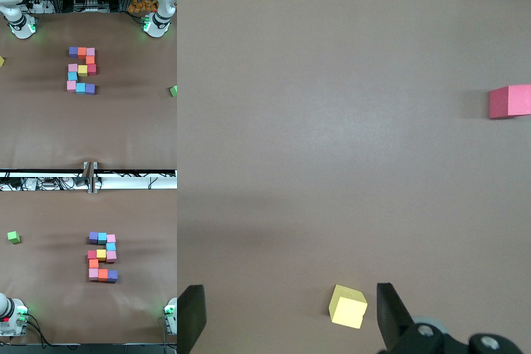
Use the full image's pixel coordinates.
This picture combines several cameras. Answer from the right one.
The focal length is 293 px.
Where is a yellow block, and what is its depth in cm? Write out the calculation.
Location: (347, 307)
Endpoints: (329, 301), (365, 312)
Size in the image = √((365 - 329)² + (312 - 301)²) = 38 px
Physical size ≈ 8.2 cm
Depth = focal length × physical size / size in the image = 293 × 8.2 / 38 = 63.2 cm
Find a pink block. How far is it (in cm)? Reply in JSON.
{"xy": [513, 101], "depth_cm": 58.5}
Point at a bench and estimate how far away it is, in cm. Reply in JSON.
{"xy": [294, 113], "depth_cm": 62.1}
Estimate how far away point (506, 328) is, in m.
0.696
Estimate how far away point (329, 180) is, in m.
0.639
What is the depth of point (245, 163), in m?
0.627
